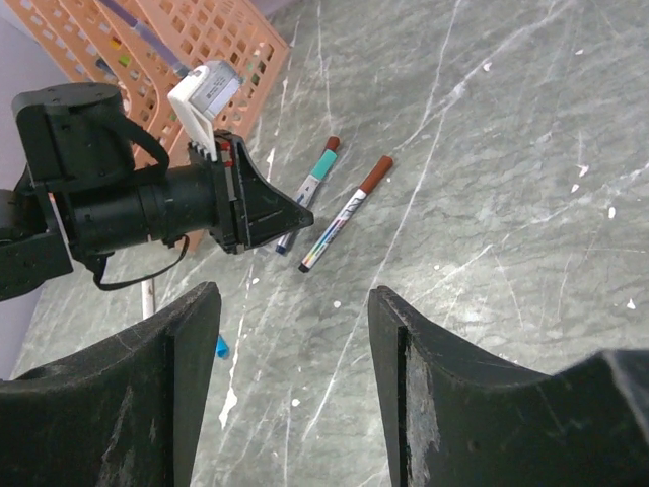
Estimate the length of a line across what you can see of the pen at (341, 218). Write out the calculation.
Real size ≈ 14.1 cm
Edges: (301, 270), (389, 158)
Apparent size = √((389 - 301)² + (270 - 158)²) = 142 px
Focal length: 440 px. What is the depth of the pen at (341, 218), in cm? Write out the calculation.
Distance from the camera = focal length × real size / apparent size = 440 × 14.1 / 142 = 43.7 cm
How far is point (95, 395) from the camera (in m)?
0.07
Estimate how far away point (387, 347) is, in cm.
11.1
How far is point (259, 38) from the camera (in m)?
0.59
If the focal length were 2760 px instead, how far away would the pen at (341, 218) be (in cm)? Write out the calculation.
Distance from the camera = focal length × real size / apparent size = 2760 × 14.1 / 142 = 274.1 cm
